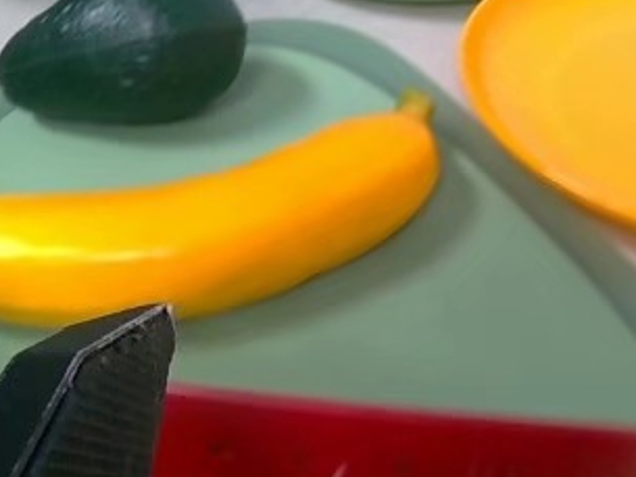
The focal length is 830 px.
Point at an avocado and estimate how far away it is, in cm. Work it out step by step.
Pixel: (142, 44)
Opposite edges: (7, 43), (245, 43)
Size in the image = 245 - 7 = 238 px
Physical size ≈ 8.1 cm
Distance = focal length × physical size / size in the image = 830 × 8.1 / 238 = 28.2 cm
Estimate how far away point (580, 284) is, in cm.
24.0
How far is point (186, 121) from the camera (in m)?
0.30
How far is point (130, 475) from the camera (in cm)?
8.3
